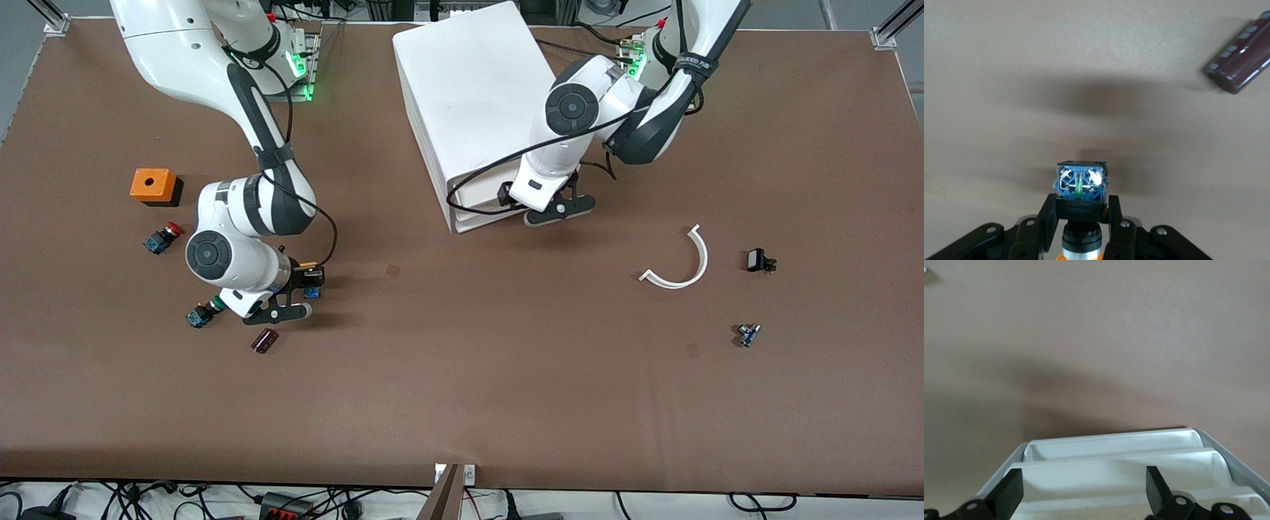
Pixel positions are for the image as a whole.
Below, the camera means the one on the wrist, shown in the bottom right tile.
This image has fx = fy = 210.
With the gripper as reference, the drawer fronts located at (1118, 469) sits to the right.
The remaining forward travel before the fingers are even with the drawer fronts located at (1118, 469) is 7.9 cm.
